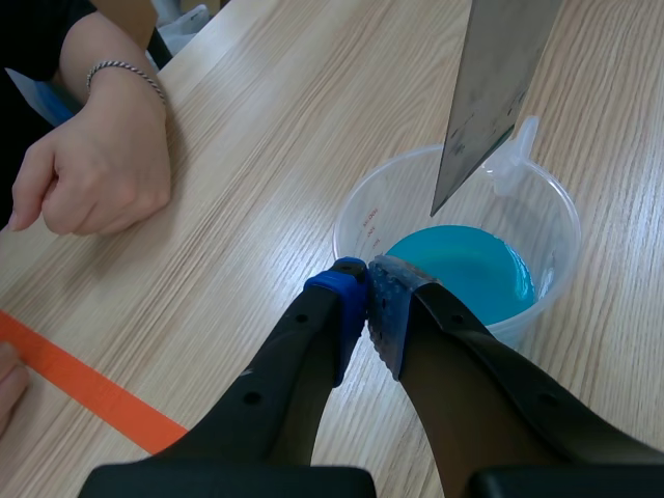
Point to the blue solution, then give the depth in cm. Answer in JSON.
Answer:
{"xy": [467, 271], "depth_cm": 21.9}

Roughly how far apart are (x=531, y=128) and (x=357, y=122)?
0.18 metres

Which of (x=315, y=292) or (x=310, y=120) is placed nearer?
(x=315, y=292)

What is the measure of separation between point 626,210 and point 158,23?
2.06m

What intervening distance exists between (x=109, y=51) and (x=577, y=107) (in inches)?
16.55

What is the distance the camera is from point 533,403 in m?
0.06

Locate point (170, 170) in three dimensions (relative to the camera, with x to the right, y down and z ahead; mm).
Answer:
(-141, -75, 349)

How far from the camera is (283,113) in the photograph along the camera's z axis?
36.9 centimetres

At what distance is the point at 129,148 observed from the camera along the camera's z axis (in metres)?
0.30

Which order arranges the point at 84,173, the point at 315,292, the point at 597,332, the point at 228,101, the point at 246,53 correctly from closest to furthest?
the point at 315,292, the point at 597,332, the point at 84,173, the point at 228,101, the point at 246,53

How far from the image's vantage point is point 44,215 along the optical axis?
0.28 meters

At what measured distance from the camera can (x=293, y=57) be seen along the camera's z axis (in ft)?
1.37

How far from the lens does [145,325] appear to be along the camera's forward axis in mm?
276

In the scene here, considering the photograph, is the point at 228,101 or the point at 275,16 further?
the point at 275,16

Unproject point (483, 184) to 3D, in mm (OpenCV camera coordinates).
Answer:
(71, -35, 193)

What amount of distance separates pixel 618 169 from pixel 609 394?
147mm

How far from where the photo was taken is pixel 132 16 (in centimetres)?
135.5

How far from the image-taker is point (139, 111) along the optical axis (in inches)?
13.06
